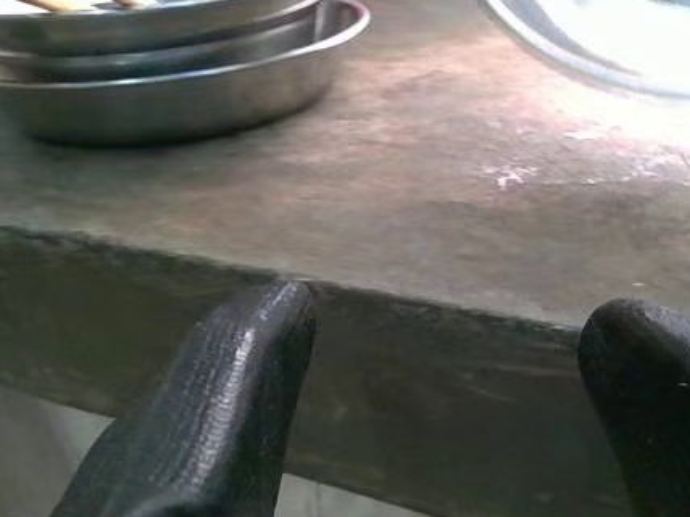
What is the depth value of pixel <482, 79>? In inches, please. around 11.4 in
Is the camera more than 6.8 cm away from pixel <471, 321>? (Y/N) Y
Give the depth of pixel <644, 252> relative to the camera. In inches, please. around 6.0 in
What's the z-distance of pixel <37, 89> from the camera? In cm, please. around 22.3 cm
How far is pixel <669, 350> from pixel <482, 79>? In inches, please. around 9.2 in
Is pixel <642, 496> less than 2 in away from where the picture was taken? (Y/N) N
